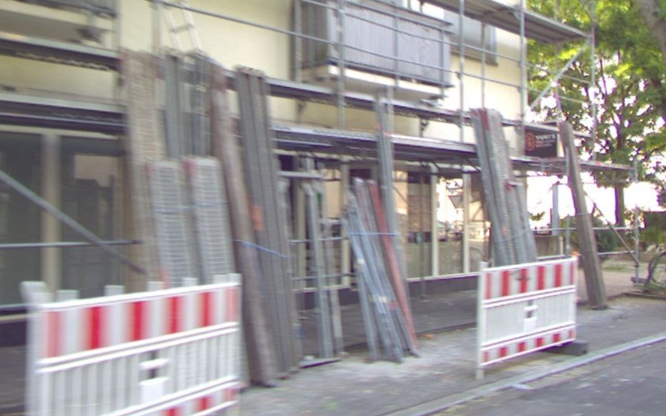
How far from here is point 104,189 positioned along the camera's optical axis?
8545 millimetres

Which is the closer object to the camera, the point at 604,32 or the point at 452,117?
the point at 452,117

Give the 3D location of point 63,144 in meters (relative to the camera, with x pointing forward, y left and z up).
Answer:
(8.10, 3.06, 0.70)

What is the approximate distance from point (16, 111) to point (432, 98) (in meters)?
8.72

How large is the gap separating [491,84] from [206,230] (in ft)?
34.0

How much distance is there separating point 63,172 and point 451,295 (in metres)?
7.44

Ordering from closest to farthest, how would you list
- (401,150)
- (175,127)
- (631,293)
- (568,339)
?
(175,127) < (568,339) < (401,150) < (631,293)

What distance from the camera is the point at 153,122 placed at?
654cm

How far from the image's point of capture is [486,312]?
7618mm

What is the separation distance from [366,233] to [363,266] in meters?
0.46

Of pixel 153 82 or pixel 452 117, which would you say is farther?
pixel 452 117

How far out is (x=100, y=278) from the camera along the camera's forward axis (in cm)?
846

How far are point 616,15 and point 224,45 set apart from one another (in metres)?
9.81

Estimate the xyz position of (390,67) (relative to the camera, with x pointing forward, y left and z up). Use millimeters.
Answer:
(11432, -809, 2010)

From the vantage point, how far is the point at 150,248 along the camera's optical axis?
6154 mm

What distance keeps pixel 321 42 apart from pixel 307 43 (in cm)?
26

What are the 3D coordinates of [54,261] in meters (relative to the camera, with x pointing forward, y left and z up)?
(7.97, 3.11, -0.59)

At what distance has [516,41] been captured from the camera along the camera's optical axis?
16.4 metres

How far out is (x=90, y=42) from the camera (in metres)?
8.29

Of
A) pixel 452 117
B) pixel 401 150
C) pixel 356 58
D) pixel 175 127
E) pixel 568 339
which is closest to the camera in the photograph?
pixel 175 127

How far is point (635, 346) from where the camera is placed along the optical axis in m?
9.76

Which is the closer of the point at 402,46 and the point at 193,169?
the point at 193,169

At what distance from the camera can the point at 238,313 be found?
688 cm
